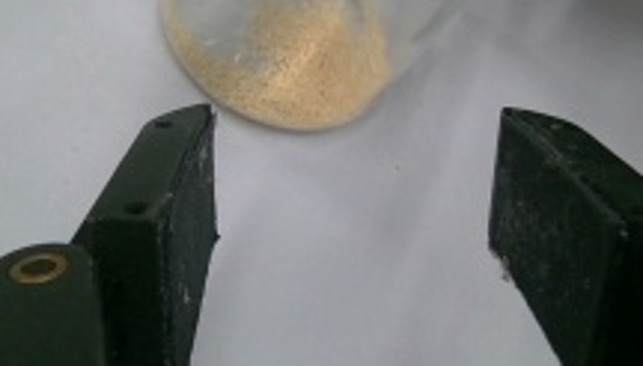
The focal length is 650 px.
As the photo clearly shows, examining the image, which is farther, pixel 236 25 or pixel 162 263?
pixel 236 25

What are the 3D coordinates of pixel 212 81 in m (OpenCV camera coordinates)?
(-0.032, -0.030, 0.188)

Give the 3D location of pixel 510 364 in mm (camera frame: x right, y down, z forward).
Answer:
(54, 52, 192)

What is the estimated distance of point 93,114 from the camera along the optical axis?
6.83 inches

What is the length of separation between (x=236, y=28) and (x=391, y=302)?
0.291 feet

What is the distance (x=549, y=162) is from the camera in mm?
90

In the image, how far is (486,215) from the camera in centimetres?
21.2

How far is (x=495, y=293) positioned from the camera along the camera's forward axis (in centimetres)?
20.1

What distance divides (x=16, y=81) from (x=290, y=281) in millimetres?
91

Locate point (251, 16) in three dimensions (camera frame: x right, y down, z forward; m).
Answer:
(-0.019, -0.046, 0.176)

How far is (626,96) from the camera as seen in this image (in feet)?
0.881

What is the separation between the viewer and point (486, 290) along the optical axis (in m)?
0.200

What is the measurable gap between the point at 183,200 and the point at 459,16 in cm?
19.2

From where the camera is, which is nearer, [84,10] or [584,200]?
[584,200]

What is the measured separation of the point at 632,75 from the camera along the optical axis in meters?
0.276

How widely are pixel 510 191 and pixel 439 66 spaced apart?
13.9 cm

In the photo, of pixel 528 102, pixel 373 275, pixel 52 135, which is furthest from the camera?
pixel 528 102

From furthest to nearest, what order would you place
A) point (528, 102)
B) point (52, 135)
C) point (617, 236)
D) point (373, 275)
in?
point (528, 102) > point (373, 275) > point (52, 135) > point (617, 236)

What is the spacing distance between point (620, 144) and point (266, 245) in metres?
0.155

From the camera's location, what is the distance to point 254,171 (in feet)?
0.610

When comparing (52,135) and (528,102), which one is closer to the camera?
(52,135)

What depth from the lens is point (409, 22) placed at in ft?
0.557
